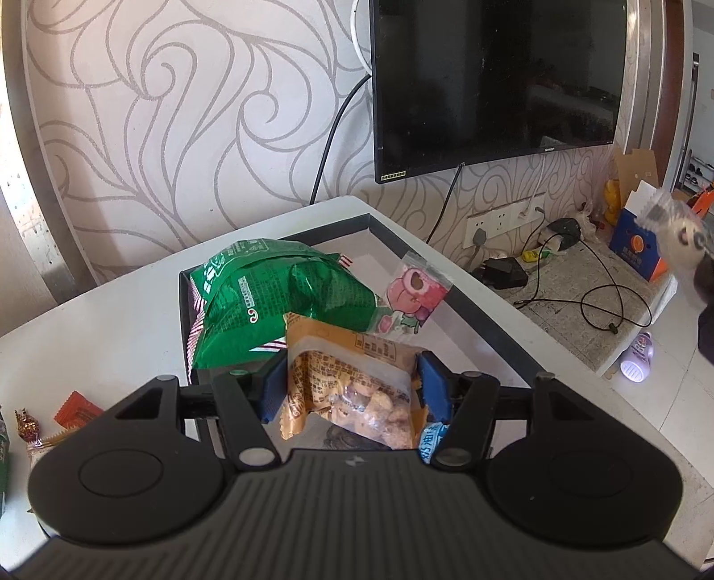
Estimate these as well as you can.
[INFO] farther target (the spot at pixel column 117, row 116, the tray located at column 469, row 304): The spot at pixel column 117, row 116.
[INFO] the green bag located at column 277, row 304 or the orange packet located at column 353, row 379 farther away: The green bag.
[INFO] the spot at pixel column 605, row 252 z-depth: 90 centimetres.
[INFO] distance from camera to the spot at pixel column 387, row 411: 12 centimetres.
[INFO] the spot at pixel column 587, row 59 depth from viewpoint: 52 centimetres.
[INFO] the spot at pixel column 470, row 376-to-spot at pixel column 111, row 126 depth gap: 21 centimetres.
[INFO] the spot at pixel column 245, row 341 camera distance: 17 centimetres.
